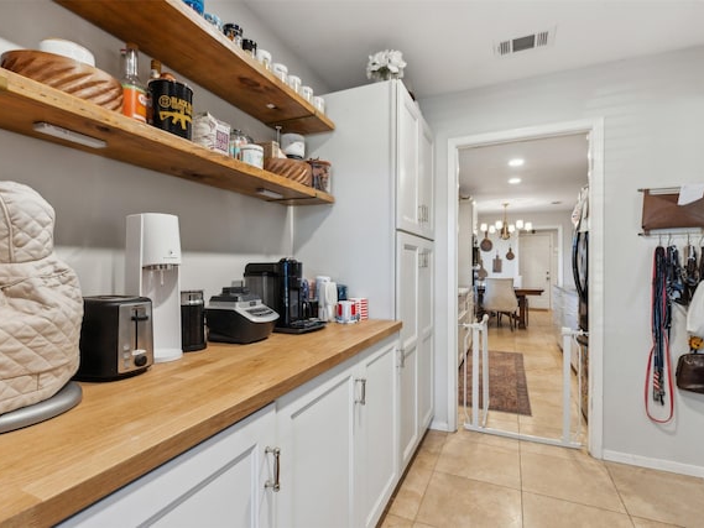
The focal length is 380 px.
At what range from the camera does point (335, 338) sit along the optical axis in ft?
4.90

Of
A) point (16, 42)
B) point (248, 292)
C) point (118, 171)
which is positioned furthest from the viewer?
point (248, 292)

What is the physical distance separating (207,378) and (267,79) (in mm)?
1168

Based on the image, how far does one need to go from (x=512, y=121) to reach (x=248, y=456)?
8.67 feet

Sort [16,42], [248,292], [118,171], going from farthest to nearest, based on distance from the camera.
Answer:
[248,292], [118,171], [16,42]

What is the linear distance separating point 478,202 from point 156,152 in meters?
7.27

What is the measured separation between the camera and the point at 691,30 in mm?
2097

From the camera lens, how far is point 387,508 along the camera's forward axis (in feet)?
6.16

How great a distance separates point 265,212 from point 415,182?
93cm

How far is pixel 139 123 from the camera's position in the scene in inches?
38.9

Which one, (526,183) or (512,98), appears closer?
(512,98)

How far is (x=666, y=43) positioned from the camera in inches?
87.4

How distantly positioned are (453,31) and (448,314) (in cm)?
180

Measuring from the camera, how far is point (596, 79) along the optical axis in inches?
96.1

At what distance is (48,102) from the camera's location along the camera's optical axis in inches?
31.3

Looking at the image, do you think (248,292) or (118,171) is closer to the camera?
(118,171)

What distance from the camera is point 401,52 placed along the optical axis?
223cm

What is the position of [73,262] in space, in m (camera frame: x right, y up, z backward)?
(-0.83, 0.00, -1.10)

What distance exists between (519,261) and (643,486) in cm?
863

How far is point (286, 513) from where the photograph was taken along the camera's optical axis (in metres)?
0.98

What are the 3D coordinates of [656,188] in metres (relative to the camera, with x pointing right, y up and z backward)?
(1.80, 0.45, -2.31)

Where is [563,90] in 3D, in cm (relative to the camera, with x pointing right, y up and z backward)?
(137, 113, -252)

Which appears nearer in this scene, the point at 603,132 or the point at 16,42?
the point at 16,42
